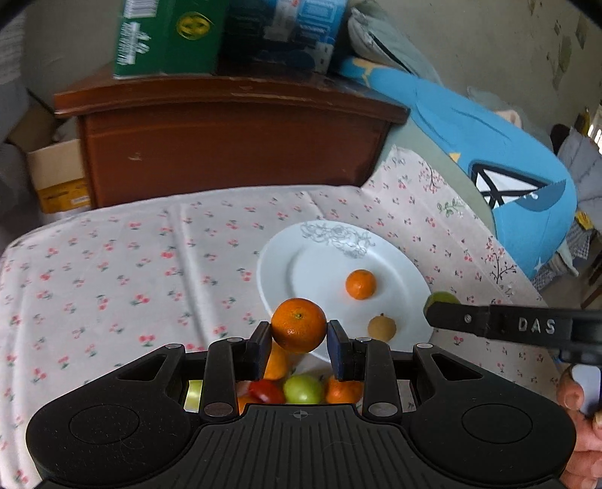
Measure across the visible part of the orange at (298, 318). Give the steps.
True size ≈ 3.0 cm
Edges: (298, 298), (298, 353)
Apparent size = 353 - 298 = 55 px
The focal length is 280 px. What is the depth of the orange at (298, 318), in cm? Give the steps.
Distance from the camera = focal length * true size / apparent size = 280 * 3.0 / 55 = 15.3 cm
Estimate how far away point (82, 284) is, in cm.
22.4
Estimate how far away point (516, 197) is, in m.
0.269
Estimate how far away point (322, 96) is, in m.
0.315
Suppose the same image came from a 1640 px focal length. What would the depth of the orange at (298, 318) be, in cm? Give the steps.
Distance from the camera = focal length * true size / apparent size = 1640 * 3.0 / 55 = 89.5 cm
